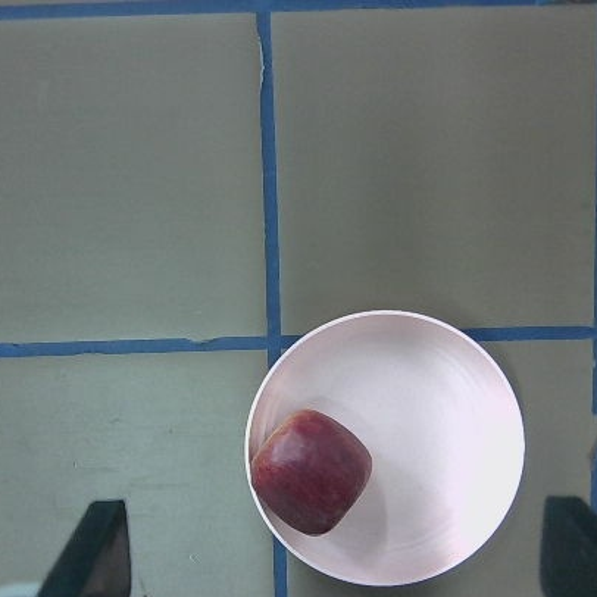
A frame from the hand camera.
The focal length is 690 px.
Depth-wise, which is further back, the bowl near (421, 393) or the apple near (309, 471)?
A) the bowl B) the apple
A)
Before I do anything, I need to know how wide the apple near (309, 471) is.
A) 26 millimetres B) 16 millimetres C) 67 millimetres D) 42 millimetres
C)
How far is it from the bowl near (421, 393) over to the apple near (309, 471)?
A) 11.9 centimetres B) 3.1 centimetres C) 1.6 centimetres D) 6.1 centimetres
A)
